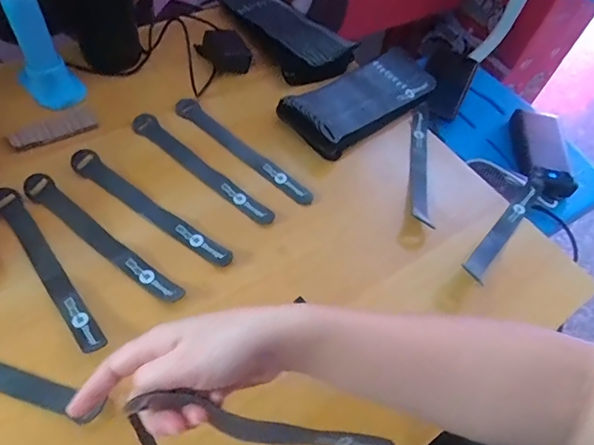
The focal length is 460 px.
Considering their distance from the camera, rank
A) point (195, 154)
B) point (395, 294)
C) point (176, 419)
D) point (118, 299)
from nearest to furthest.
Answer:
point (176, 419) → point (118, 299) → point (395, 294) → point (195, 154)

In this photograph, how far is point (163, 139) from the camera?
0.525m

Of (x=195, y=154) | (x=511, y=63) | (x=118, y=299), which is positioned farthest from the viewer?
(x=511, y=63)

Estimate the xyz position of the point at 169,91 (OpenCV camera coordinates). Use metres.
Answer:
(-0.163, -0.168, 0.585)

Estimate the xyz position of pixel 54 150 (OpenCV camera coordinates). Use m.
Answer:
(-0.263, -0.078, 0.495)

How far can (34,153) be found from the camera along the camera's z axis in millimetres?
489

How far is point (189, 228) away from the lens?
0.454 meters

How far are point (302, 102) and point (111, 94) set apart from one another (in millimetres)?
241

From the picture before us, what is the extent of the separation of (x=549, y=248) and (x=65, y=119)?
1.912 feet

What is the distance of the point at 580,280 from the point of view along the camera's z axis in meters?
0.513

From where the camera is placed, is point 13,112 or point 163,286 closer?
point 163,286

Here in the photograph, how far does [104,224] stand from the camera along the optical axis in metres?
0.448

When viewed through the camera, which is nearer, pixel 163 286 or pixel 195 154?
pixel 163 286

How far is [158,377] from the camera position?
0.889 ft

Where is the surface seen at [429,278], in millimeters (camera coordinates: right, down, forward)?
(145, 61, 499)

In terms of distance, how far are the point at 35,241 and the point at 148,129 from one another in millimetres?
178

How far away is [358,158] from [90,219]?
30.2 cm

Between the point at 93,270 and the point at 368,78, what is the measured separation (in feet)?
1.413

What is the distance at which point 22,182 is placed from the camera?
45.5 cm

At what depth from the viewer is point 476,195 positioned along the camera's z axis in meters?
0.558

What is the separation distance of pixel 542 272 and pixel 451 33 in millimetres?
1222

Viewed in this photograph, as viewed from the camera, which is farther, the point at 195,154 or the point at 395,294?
the point at 195,154

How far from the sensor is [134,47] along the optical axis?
2.010 feet
